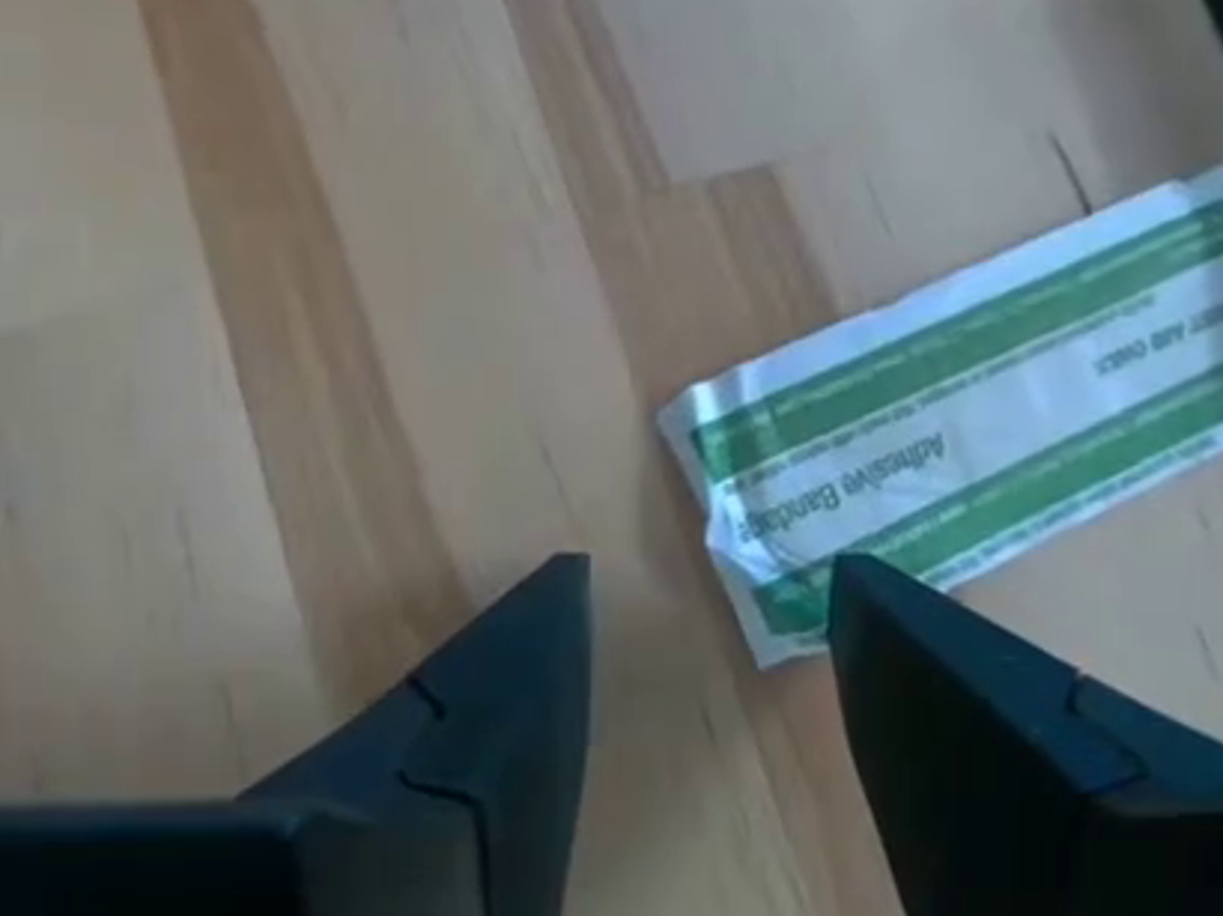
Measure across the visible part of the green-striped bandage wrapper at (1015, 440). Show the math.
Actual size ~ 3.4 cm
Endpoints: (946, 278), (1057, 536)
Size in the image = sqrt((1057 - 946)**2 + (536 - 278)**2) = 281 px
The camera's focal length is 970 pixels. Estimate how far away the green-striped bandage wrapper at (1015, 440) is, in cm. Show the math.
Distance = focal length * actual size / size in the image = 970 * 3.4 / 281 = 11.7 cm
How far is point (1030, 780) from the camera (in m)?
0.063
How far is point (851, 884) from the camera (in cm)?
10.6
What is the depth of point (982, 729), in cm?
6.9
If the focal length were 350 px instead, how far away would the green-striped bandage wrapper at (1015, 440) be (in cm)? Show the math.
Distance = focal length * actual size / size in the image = 350 * 3.4 / 281 = 4.2 cm
